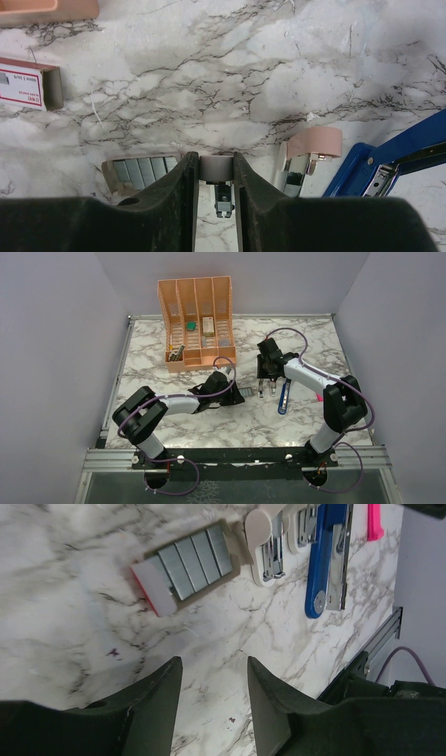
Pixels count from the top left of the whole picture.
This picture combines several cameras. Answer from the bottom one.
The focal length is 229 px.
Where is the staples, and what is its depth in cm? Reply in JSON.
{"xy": [187, 559], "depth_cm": 15.2}
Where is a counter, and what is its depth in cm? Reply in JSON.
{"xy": [63, 625], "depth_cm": 11.9}
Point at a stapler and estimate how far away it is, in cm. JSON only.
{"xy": [327, 556], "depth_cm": 26.4}
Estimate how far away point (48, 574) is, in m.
0.110
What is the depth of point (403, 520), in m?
0.488
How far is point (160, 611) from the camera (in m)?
0.136
